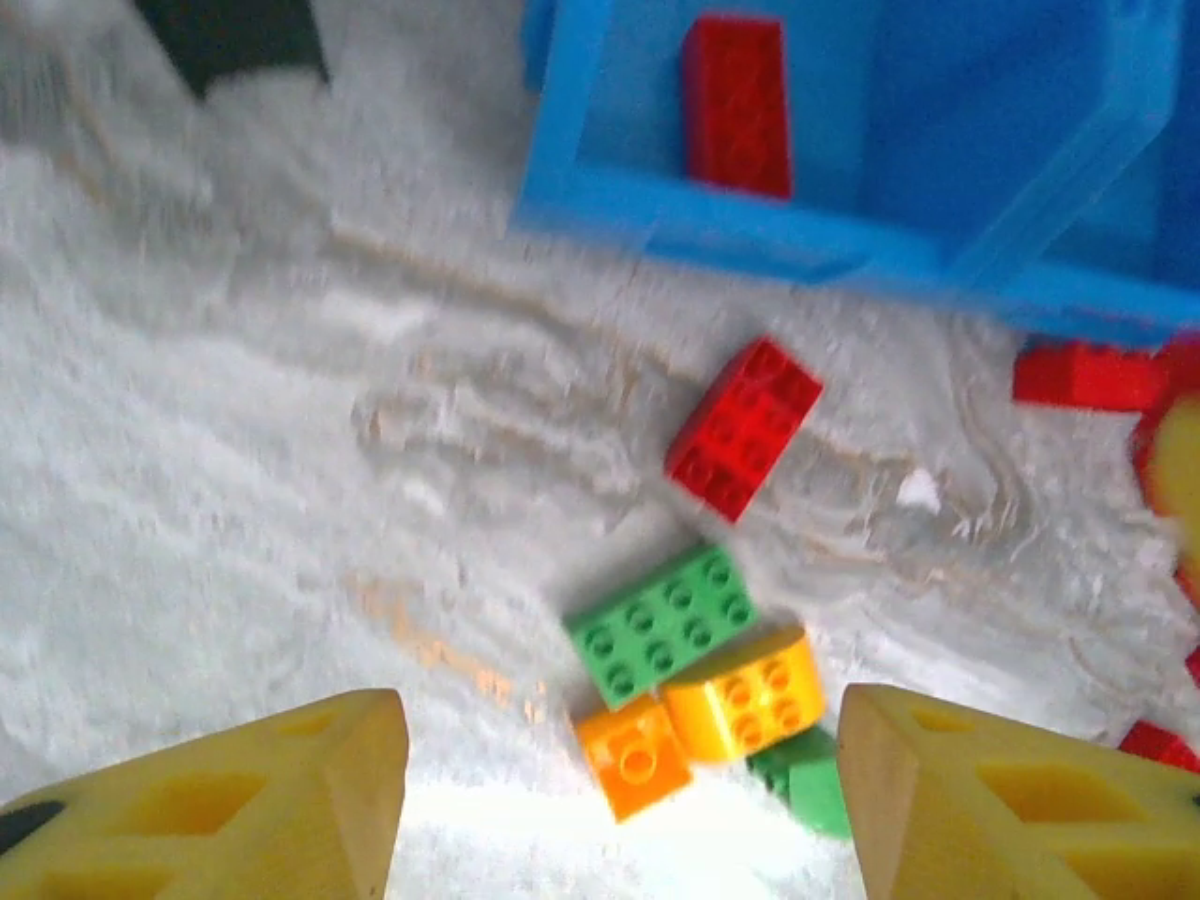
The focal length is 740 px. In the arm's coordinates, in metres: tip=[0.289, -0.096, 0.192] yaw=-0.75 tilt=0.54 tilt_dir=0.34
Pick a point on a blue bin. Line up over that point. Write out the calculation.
Blue bin: pixel (960, 126)
Going straight down, the gripper lands at: (488, 562)
Error right in the picture ≈ 0.146 m
Error up in the picture ≈ 0.146 m
Picture right, in the arm's axes = (cos(yaw), sin(yaw)) = (cos(-0.75), sin(-0.75)) = (0.732, -0.682)
Picture up, in the arm's axes = (-sin(yaw), cos(yaw)) = (0.682, 0.732)
Move = error right × picture right + error up × picture up = 0.146 × (0.732, -0.682) + 0.146 × (0.682, 0.732) = (0.206, 0.007) m
Target = tip + move = (0.289, -0.096) + (0.206, 0.007) = (0.495, -0.089) m
Length of the move = √(0.206² + 0.007²) = 0.206 m
Lined up before moving (within 0.02 m)? 0.206 ≥ 0.02, so no
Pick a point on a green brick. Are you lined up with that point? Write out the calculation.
Green brick: pixel (647, 632)
Going straight down, the gripper lands at: (488, 562)
Error right in the picture ≈ 0.052 m
Error up in the picture ≈ -0.024 m
Picture right, in the arm's axes = (cos(yaw), sin(yaw)) = (cos(-0.75), sin(-0.75)) = (0.732, -0.682)
Picture up, in the arm's axes = (-sin(yaw), cos(yaw)) = (0.682, 0.732)
Move = error right × picture right + error up × picture up = 0.052 × (0.732, -0.682) + (-0.024) × (0.682, 0.732) = (0.022, -0.053) m
Target = tip + move = (0.289, -0.096) + (0.022, -0.053) = (0.311, -0.149) m
Length of the move = √(0.022² + (-0.053)²) = 0.057 m
Lined up (within 0.02 m)? 0.057 ≥ 0.02, so no
